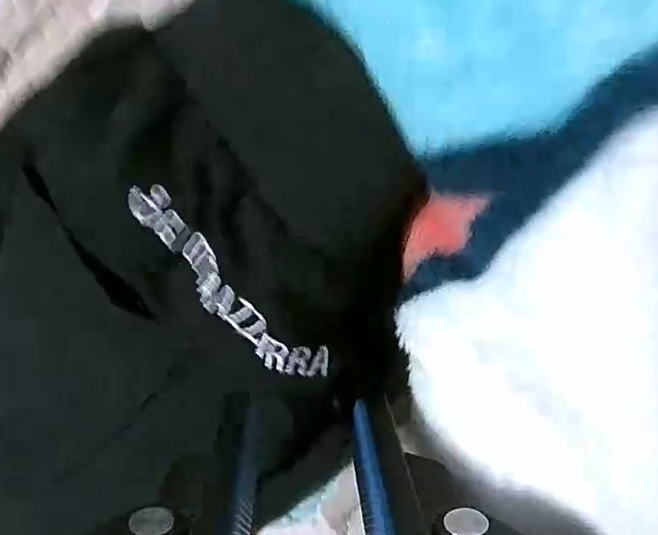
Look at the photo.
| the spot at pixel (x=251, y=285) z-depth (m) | 0.135 |
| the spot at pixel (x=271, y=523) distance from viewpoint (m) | 0.157 |
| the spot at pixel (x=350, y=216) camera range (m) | 0.131 |
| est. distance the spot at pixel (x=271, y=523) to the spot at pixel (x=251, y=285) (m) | 0.073 |
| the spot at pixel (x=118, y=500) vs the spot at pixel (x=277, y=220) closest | spot at pixel (x=277, y=220) |
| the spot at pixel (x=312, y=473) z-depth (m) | 0.149 |
